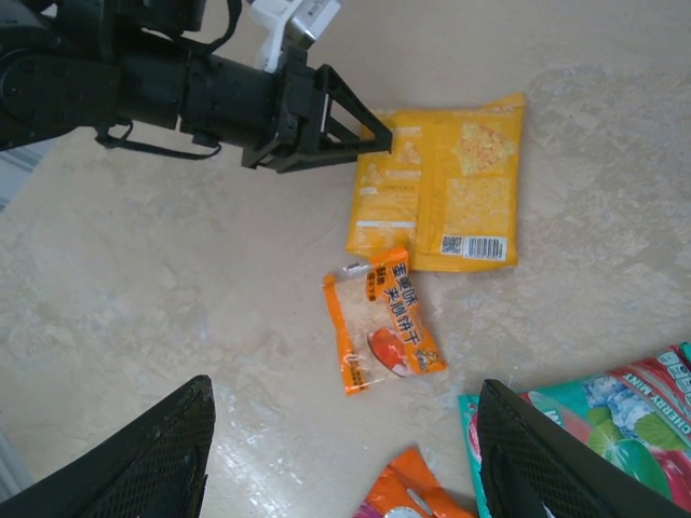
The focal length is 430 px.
Q: Edge to edge, how wide is the small orange packet at (384, 324)?
A: 6.9cm
